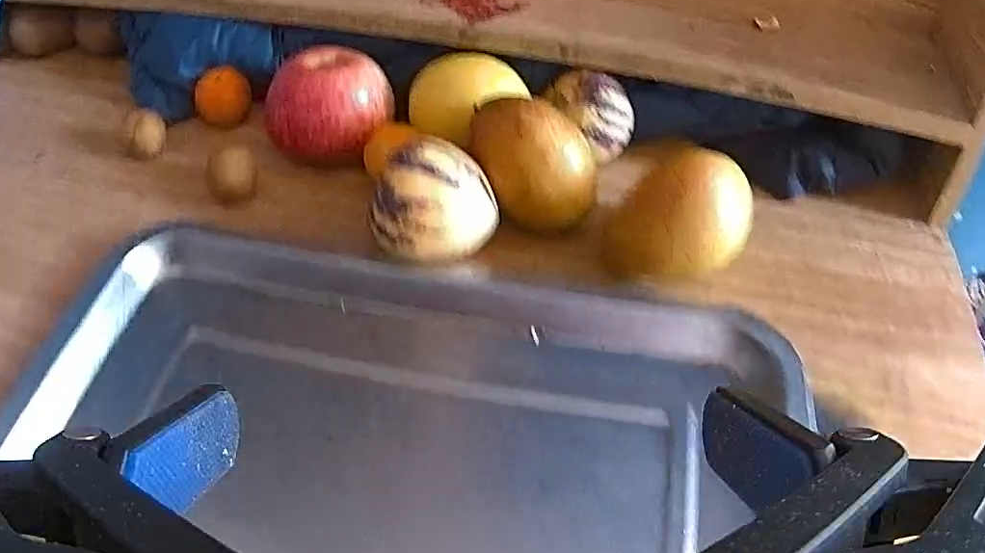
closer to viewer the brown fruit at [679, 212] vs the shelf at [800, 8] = brown fruit
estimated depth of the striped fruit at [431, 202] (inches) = 11.6
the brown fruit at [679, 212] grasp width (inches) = 2.8
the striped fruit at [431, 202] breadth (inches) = 2.1
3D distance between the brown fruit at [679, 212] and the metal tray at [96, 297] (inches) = 10.0
